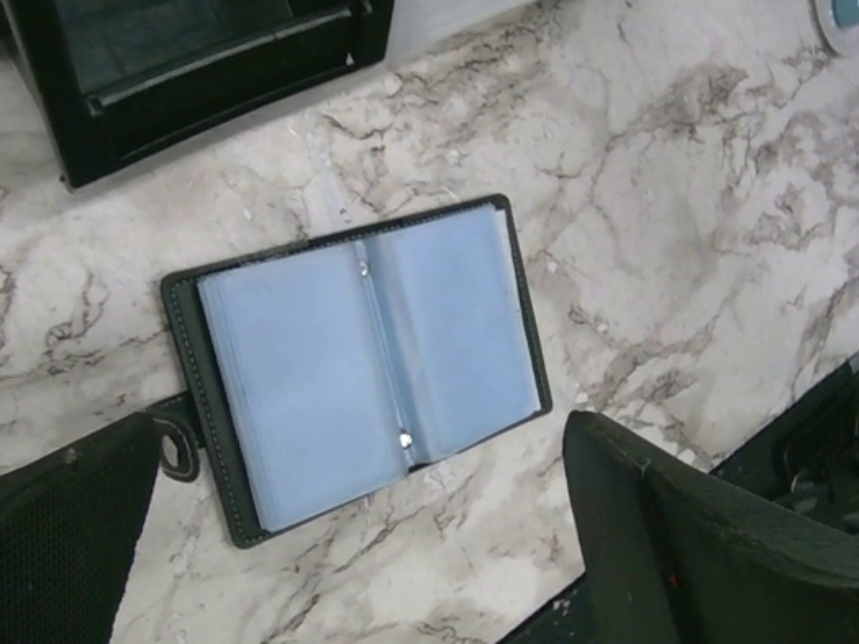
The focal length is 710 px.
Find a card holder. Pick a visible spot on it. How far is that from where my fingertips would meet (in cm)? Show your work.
Where the fingertips would meet: at (360, 427), depth ≈ 14.9 cm
Card holder: at (351, 312), depth ≈ 27.5 cm
Ahead = object depth - fingertip depth = 27.5 - 14.9 = 12.6 cm
Right of the fingertips ≈ -1.0 cm
Down from the fingertips ≈ -2.9 cm
Total distance = √(ahead² + right² + down²) = √(12.6² + (-1.0)² + (-2.9)²) = 13.0 cm
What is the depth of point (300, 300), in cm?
26.2
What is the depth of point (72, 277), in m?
0.232
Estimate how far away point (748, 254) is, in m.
0.427
